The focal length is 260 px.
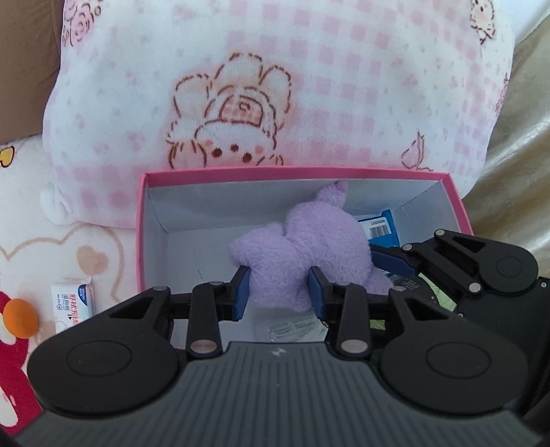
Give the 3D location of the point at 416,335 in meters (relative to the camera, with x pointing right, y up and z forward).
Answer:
(0.040, -0.035, 0.059)

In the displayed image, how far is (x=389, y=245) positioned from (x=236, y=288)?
8.56 inches

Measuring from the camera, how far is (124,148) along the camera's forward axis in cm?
16.8

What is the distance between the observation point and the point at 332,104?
0.21m

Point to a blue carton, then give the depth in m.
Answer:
(380, 227), 0.279 m

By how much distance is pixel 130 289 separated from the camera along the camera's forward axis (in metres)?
0.20

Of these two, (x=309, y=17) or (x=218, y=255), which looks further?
(x=218, y=255)

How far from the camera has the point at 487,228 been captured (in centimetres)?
48.0

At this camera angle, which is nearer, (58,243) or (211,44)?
(211,44)

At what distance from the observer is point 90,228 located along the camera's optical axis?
0.20 metres

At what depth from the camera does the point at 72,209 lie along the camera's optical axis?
0.18 metres

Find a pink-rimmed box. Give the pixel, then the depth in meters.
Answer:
(139, 224), 0.127 meters

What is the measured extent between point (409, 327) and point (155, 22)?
22.4cm

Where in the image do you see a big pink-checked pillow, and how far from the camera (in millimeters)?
(309, 86), 197 millimeters

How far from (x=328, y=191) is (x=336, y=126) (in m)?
0.07

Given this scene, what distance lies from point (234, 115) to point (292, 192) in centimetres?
7.5

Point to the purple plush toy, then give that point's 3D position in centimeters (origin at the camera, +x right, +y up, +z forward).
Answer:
(303, 237), at (1.6, -1.6, 16.5)

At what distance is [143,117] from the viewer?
0.539ft

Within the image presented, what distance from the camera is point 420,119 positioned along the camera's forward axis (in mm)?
242

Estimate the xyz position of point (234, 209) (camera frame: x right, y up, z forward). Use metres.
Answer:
(-0.036, 0.002, 0.211)

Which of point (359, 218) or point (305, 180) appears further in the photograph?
point (359, 218)

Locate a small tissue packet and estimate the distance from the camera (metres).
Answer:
(74, 306), 0.162 metres
